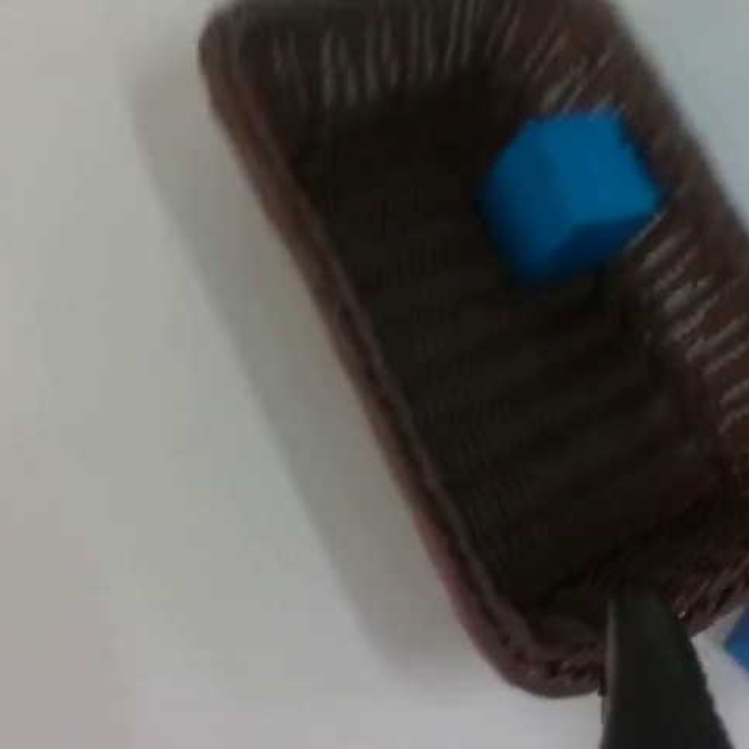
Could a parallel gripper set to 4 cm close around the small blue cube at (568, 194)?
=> No
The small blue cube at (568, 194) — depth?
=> 40.1 cm
